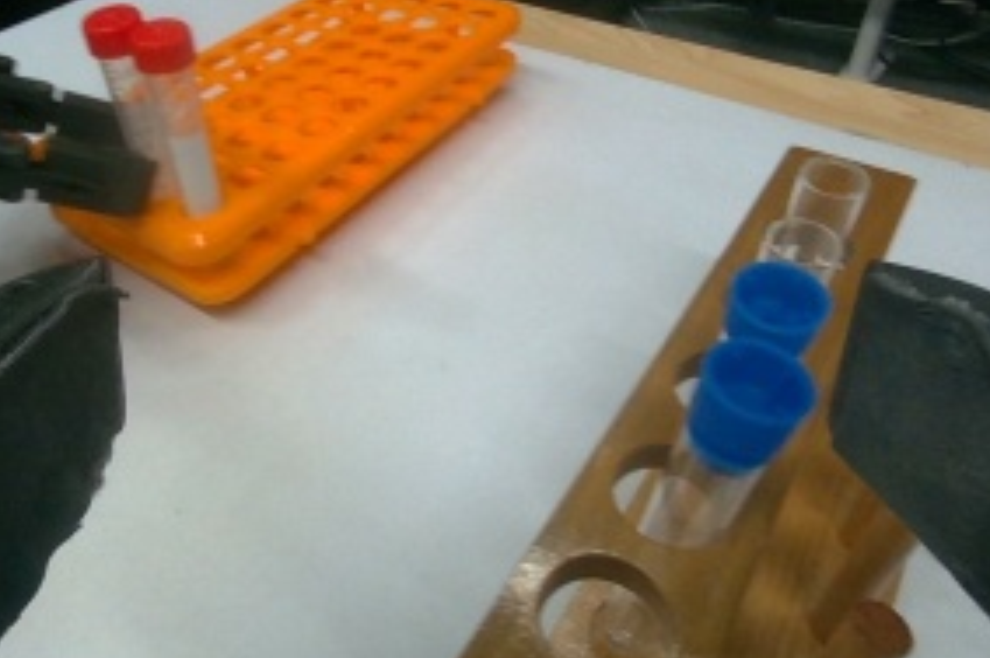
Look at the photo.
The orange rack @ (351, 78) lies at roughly 15 inches from the camera.
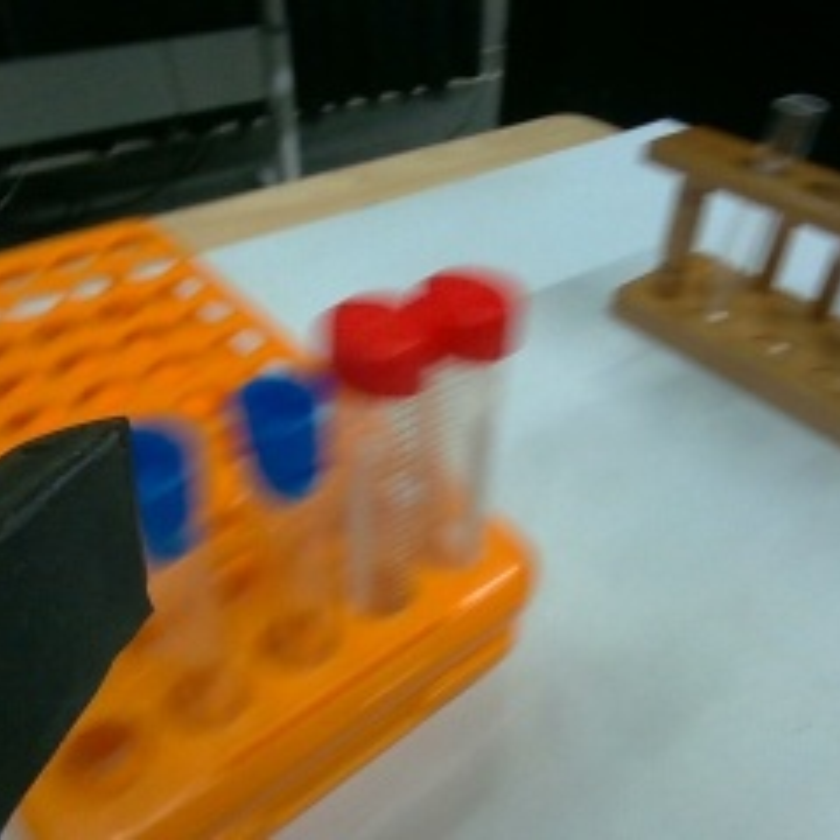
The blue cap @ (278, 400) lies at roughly 5 inches from the camera.
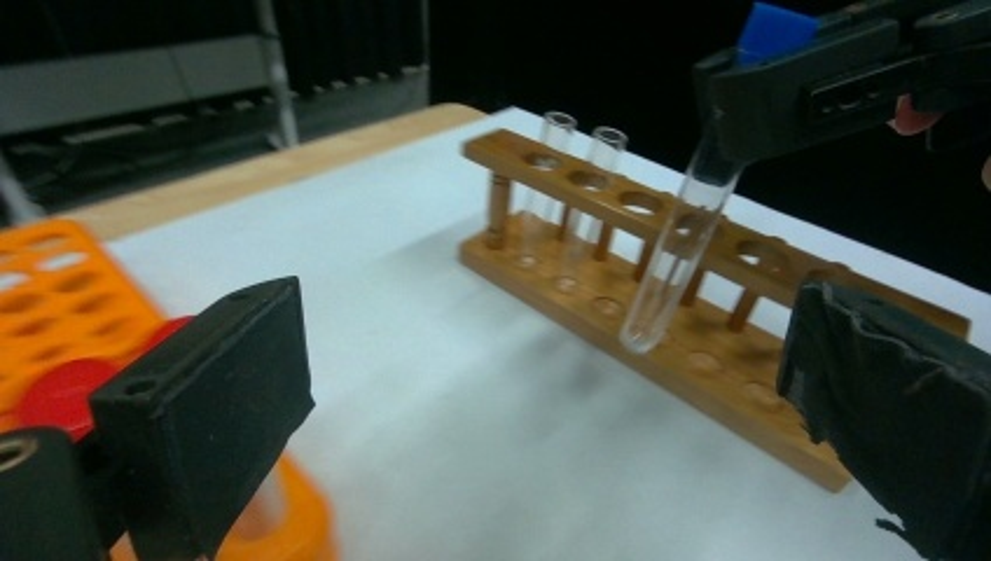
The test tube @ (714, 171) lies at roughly 6 inches from the camera.
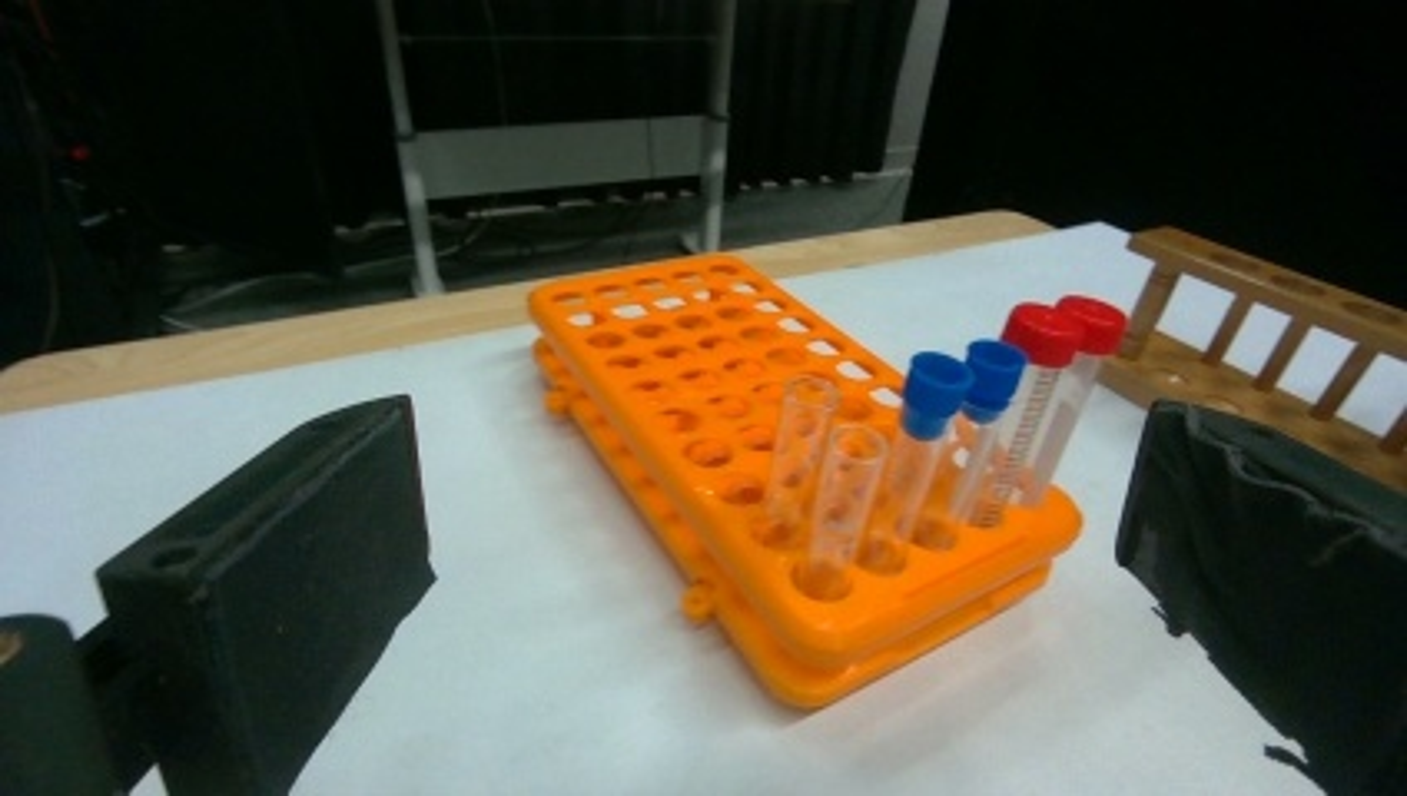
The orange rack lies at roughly 13 inches from the camera.
